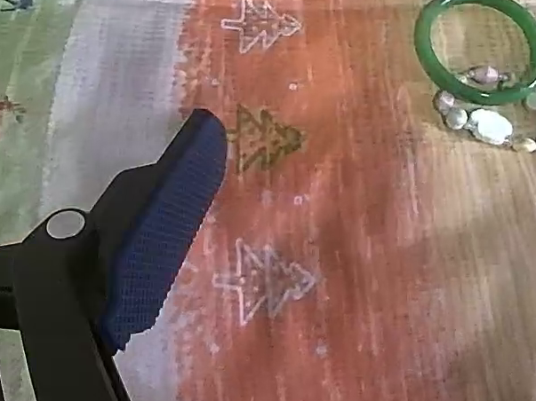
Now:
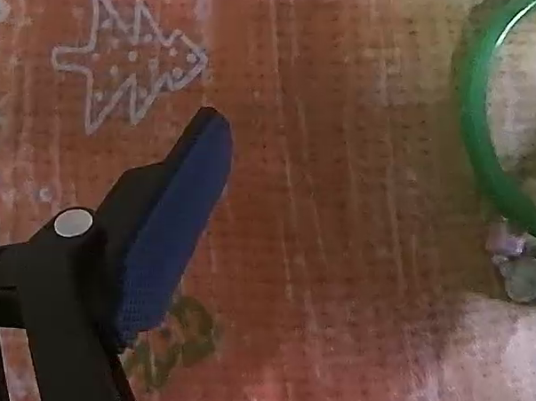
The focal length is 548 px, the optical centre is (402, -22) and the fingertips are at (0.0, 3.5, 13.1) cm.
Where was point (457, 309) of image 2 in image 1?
[422, 130]
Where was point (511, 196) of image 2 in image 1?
[446, 82]
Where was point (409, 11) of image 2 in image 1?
[395, 5]
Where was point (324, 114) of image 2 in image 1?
[357, 46]
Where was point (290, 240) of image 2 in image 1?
[340, 98]
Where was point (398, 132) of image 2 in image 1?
[391, 54]
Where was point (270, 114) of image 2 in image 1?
[332, 46]
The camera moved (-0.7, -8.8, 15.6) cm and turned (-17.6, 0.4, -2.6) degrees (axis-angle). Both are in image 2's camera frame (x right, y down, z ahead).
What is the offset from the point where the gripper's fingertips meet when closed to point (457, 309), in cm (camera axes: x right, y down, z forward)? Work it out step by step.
Match in image 1: (422, 130)
Lens distortion: too large to triangulate
Depth by eye ≈ 11.6 cm
Right of the camera ≈ 1.4 cm
Down from the camera ≈ 8.1 cm
Offset = (right, down, depth) − fingertips = (1.4, 8.1, 11.6) − (0.0, 3.5, 13.1) = (1.4, 4.6, -1.5) cm
Between the fingers? no
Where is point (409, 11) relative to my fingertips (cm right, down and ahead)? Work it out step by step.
Match in image 1: (395, 5)
Lens distortion: small
Without the rotation = (395, 5) rotated by (17.6, -0.4, 2.6) degrees = (394, -167)
Parallax in y = -167 − 11 = -178 px
Pixels from centre = -167 − (-22) = -145 px
Depth = (focal length × move down − pixels from centre × move ahead) ÷ parallax = (548 × (-8.8) − (-145) × 15.6) ÷ (-178) = (-4822.4 − (-2262)) ÷ (-178) = -2560.4 ÷ (-178) = 14.4 cm
Right of the camera = (x − centre x) × depth ÷ focal length = (409 − 402) × 14.4 ÷ 548 = 0.2 cm
Down from the camera = (y − centre y) × depth ÷ focal length = (11 − (-22)) × 14.4 ÷ 548 = 0.9 cm
Offset = (right, down, depth) − fingertips = (0.2, 0.9, 14.4) − (0.0, 3.5, 13.1) = (0.2, -2.6, 1.3) cm
Between the fingers? no
